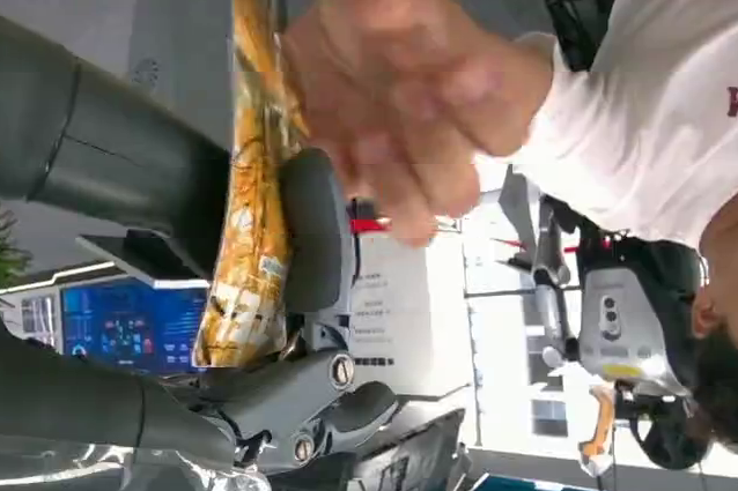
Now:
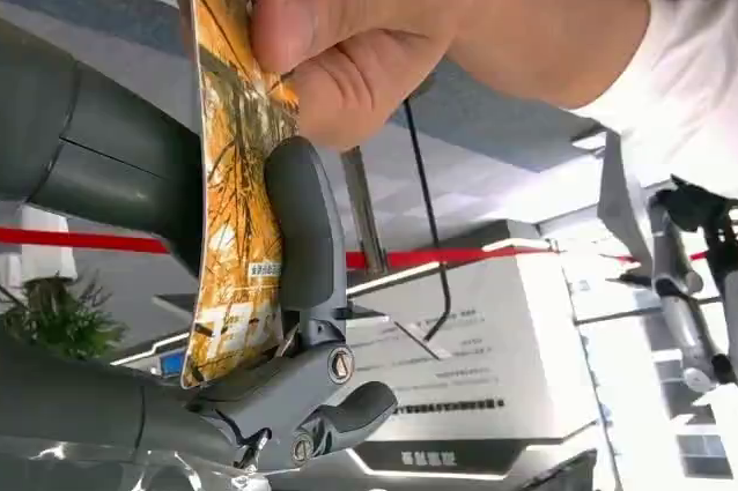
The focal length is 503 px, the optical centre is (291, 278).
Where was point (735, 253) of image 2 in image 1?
[597, 255]
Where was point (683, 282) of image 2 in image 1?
[555, 273]
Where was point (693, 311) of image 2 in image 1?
[558, 299]
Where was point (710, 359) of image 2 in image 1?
[564, 341]
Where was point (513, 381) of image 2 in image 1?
[404, 343]
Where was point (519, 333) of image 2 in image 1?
[416, 300]
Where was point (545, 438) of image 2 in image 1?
[425, 396]
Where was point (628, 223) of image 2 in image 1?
[523, 215]
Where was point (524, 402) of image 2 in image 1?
[412, 363]
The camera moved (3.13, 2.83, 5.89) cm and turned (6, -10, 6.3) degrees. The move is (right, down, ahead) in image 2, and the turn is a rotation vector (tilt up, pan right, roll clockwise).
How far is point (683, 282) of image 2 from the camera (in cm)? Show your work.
Match in image 1: (555, 273)
Lens distortion: small
With the camera's turn undone = (555, 273) rotated by (-6, 10, -6.3) degrees = (681, 291)
Parallax in y = 291 - 282 = 9 px, too small to triangulate
Estimated depth: about 154.8 cm
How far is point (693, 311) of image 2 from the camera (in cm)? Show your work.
Match in image 1: (558, 299)
Lens distortion: small
With the camera's turn undone = (558, 299) rotated by (-6, 10, -6.3) degrees = (690, 319)
Parallax in y = 319 - 311 = 8 px, too small to triangulate
Estimated depth: about 155.9 cm
